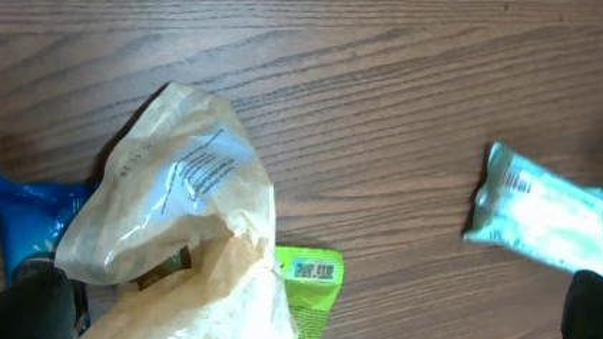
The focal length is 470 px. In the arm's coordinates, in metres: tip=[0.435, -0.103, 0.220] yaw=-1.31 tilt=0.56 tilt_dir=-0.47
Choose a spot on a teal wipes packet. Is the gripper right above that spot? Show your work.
Teal wipes packet: at (543, 216)
Spot straight below the gripper: (191, 182)
Gap right in the picture ≈ 0.285 m
Gap up in the picture ≈ -0.047 m
Picture right, in the arm's axes = (cos(yaw), sin(yaw)) = (cos(-1.31), sin(-1.31)) = (0.258, -0.966)
Picture up, in the arm's axes = (-sin(yaw), cos(yaw)) = (0.966, 0.258)
Move = gap right · picture right + gap up · picture up = 0.285 · (0.258, -0.966) + (-0.047) · (0.966, 0.258) = (0.028, -0.287) m
New position = tip + move = (0.435, -0.103) + (0.028, -0.287) = (0.463, -0.390) m
Distance to move = √(0.028² + (-0.287)²) = 0.288 m
Lined up (within 0.02 m)? 0.288 ≥ 0.02, so no
